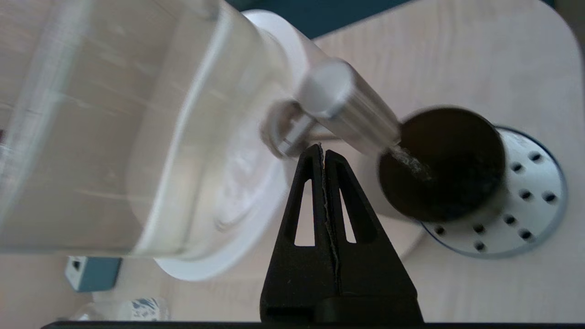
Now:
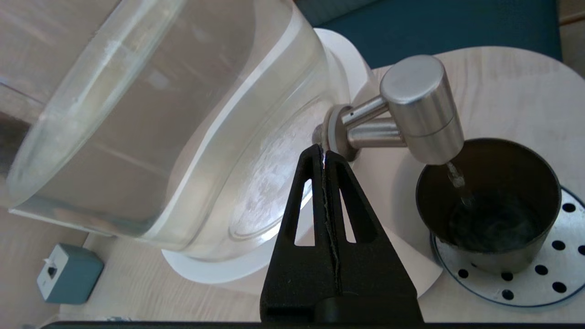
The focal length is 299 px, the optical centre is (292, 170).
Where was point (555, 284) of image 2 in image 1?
[521, 233]
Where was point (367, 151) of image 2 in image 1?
[323, 139]
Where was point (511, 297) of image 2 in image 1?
[484, 247]
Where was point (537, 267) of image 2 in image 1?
[505, 217]
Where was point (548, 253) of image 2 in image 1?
[514, 202]
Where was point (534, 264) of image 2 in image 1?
[502, 215]
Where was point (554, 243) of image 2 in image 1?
[519, 192]
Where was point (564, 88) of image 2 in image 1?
[538, 27]
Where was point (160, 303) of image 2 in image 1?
[178, 281]
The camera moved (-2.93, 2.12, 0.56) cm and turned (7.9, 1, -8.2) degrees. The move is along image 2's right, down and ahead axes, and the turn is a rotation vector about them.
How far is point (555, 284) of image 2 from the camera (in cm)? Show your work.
Same point in image 1: (521, 233)
Lens distortion: small
With the camera's turn undone = (521, 233) rotated by (-7.9, -1, 8.2) degrees = (509, 310)
Disparity in x = 509 - 555 = -46 px
Pixels from centre = 509 - 292 = 217 px
Depth = (focal length * move right - pixels from centre * move ahead) / disparity = (299 * (-2.93) - 217 * 0.56) / (-46) = (-876.07 - 121.52) / (-46) = -997.59 / (-46) = 21.7 cm
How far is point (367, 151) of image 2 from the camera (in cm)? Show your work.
Same point in image 1: (323, 139)
Lens distortion: small
With the camera's turn undone = (323, 139) rotated by (-7.9, -1, 8.2) degrees = (319, 185)
Disparity in x = 319 - 367 = -48 px
Pixels from centre = 319 - 292 = 27 px
Depth = (focal length * move right - pixels from centre * move ahead) / disparity = (299 * (-2.93) - 27 * 0.56) / (-48) = (-876.07 - 15.12) / (-48) = -891.19 / (-48) = 18.6 cm
